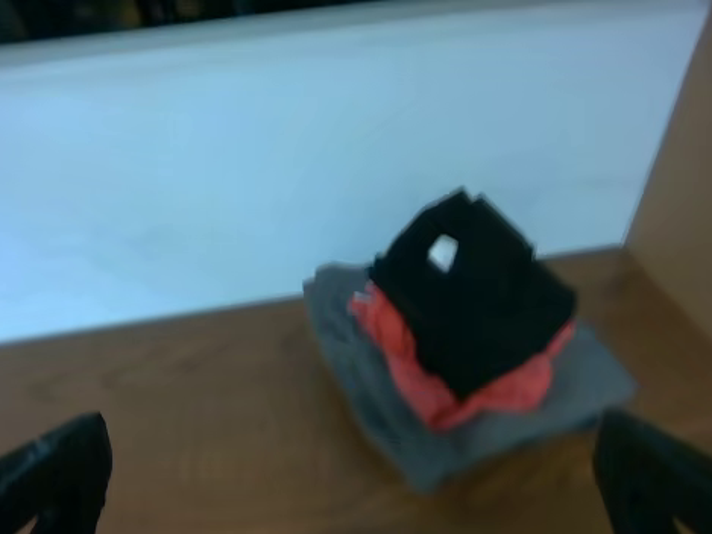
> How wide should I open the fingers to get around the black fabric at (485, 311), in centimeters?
18.8 cm
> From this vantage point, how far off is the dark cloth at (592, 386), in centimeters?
52.3 cm
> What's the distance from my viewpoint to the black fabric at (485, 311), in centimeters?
47.8 cm
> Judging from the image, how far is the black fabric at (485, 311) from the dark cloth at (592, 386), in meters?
0.159 m
